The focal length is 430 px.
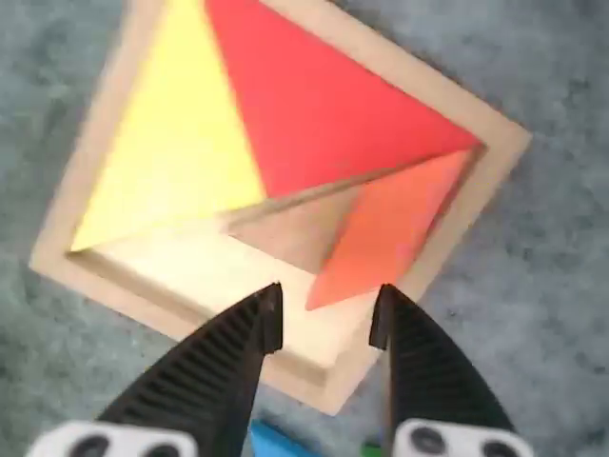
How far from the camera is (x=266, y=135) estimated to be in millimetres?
138

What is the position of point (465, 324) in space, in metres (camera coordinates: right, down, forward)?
(0.063, 0.038, 0.165)

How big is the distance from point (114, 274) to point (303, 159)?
80 mm

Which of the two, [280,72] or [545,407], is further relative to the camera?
[545,407]

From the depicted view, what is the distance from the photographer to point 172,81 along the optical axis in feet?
0.44

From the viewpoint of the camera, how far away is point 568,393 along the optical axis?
6.78 inches

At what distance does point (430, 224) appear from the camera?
14.6 cm

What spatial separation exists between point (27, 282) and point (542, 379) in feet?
0.67

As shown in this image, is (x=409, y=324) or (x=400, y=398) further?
(x=409, y=324)

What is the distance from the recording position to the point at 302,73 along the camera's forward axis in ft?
0.43

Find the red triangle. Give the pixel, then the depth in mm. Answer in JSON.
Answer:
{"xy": [324, 104], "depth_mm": 134}

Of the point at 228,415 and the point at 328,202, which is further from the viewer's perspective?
the point at 328,202

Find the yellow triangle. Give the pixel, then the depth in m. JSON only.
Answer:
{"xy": [181, 143], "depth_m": 0.139}

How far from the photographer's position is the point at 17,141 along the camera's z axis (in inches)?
5.94

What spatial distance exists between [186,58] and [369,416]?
15.2cm

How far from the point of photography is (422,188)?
142mm

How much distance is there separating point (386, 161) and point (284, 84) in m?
0.04

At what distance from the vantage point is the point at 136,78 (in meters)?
0.14

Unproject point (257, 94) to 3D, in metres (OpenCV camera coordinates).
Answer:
(-0.013, -0.040, 0.134)
